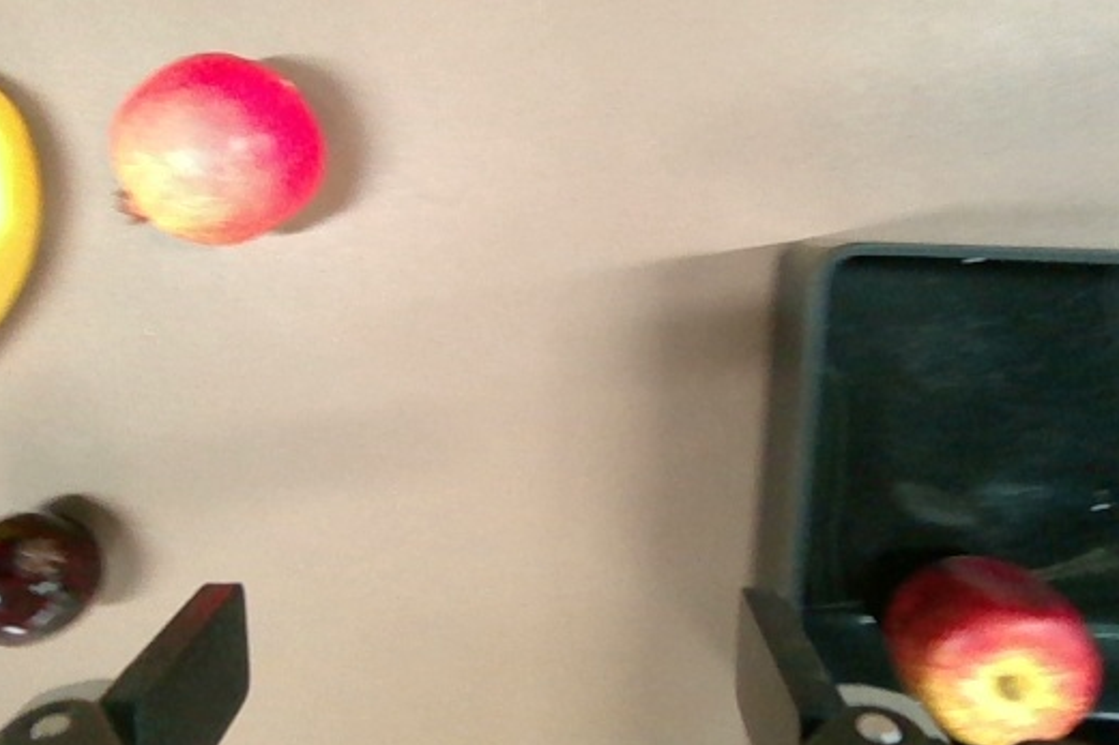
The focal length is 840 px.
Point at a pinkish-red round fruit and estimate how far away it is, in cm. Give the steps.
Location: (213, 147)
Edges: (119, 184), (313, 114)
Size in the image = sqrt((313 - 119)^2 + (184 - 114)^2) = 206 px
Physical size ≈ 7.8 cm
Distance from the camera = focal length * physical size / size in the image = 840 * 7.8 / 206 = 31.8 cm
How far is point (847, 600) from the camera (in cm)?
39.1
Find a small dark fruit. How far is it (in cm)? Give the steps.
Location: (28, 574)
Edges: (1, 519), (57, 632)
Size in the image = sqrt((57 - 1)^2 + (632 - 519)^2) = 126 px
Physical size ≈ 5.8 cm
Distance from the camera = focal length * physical size / size in the image = 840 * 5.8 / 126 = 38.7 cm
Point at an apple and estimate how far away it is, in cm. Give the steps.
Location: (993, 651)
Edges: (930, 714), (1053, 591)
Size in the image = sqrt((1053 - 930)^2 + (714 - 591)^2) = 174 px
Physical size ≈ 7.1 cm
Distance from the camera = focal length * physical size / size in the image = 840 * 7.1 / 174 = 34.3 cm
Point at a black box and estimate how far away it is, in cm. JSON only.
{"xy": [1010, 415], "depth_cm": 36.8}
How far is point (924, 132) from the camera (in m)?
0.349
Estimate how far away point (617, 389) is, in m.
0.381
